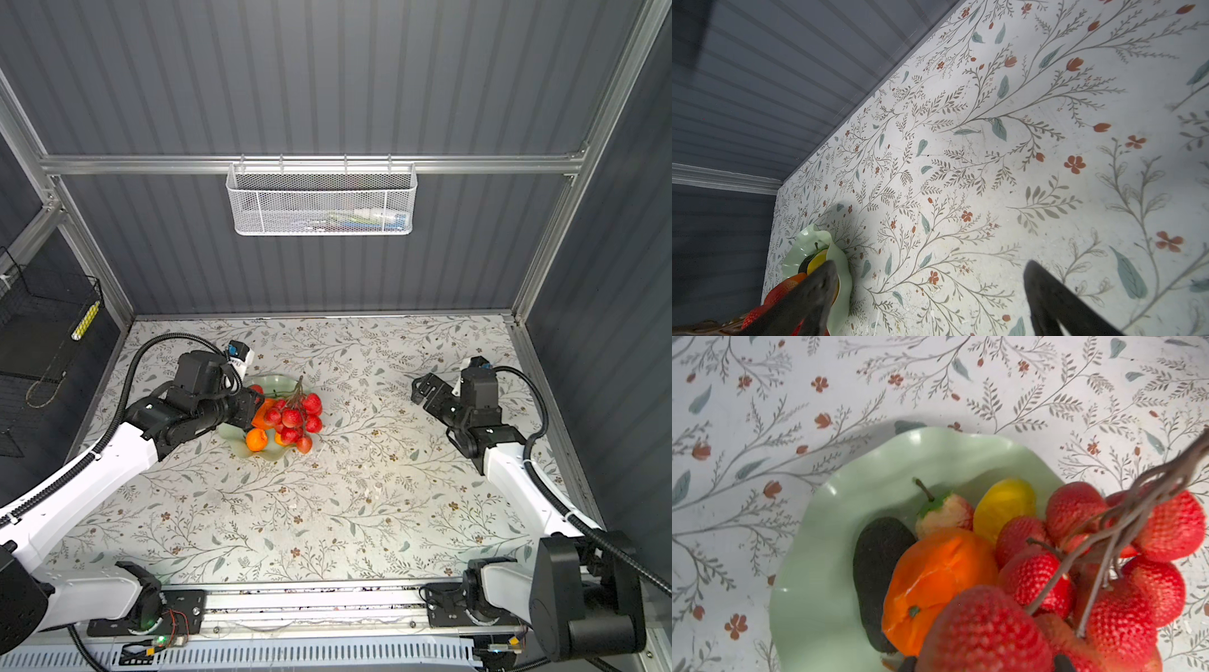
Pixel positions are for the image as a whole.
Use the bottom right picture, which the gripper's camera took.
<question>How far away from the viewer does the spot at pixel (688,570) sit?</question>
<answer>30.0 centimeters</answer>
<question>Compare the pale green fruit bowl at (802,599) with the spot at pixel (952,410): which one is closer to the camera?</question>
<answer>the pale green fruit bowl at (802,599)</answer>
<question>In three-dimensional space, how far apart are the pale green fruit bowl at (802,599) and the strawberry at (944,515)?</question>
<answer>10.7 centimeters</answer>
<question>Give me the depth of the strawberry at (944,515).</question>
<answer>25.4 centimeters</answer>
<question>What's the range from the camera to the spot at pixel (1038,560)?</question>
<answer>16.0 centimeters</answer>
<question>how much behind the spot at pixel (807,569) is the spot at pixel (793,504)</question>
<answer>7.6 centimeters</answer>
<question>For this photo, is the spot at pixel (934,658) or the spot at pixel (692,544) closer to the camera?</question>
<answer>the spot at pixel (934,658)</answer>
